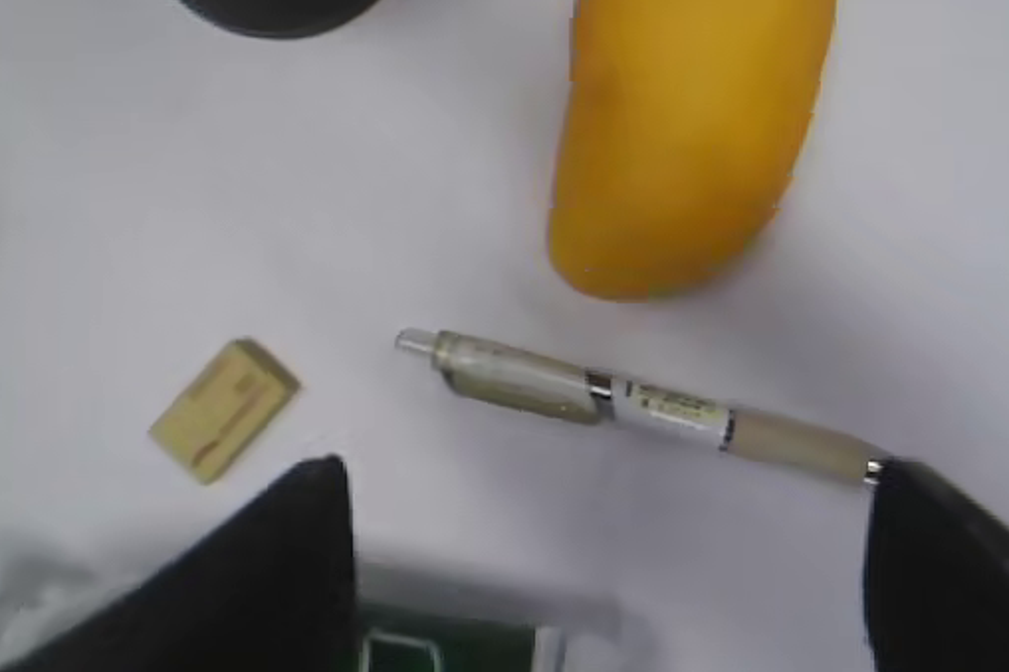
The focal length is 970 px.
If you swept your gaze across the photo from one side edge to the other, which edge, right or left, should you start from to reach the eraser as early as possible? left
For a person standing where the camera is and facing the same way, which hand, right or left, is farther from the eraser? right
